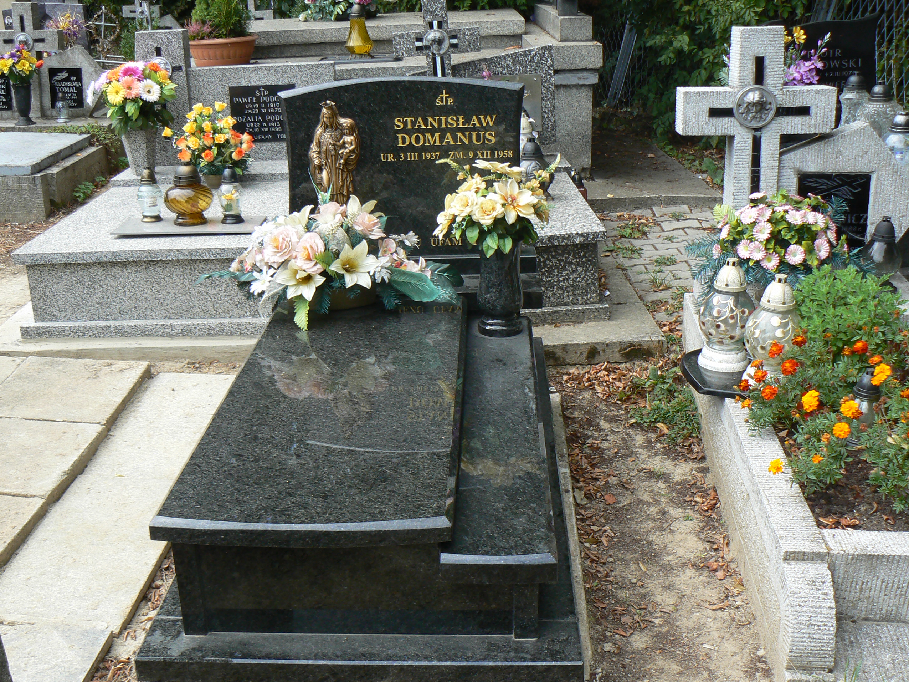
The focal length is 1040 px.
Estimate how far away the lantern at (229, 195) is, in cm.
480.4
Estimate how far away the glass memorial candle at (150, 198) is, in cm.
466.5
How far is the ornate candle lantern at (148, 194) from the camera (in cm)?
466.5
